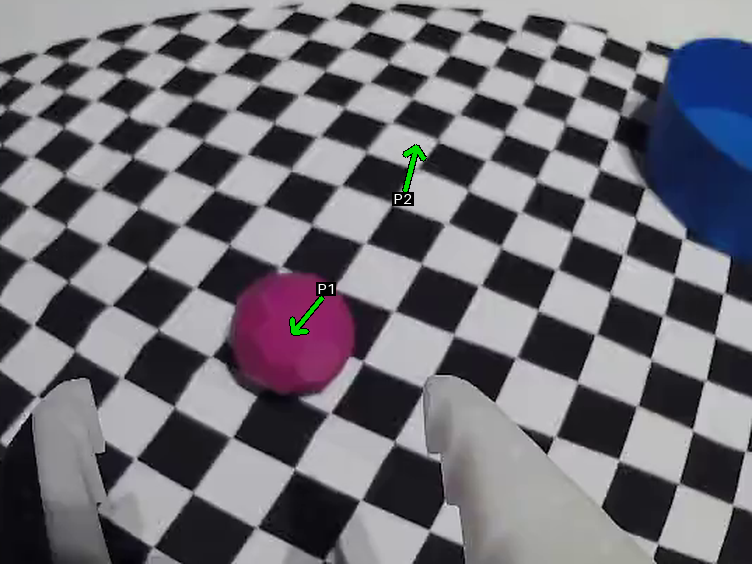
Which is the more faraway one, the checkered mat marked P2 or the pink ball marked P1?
the checkered mat

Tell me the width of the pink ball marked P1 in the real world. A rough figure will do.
3 cm

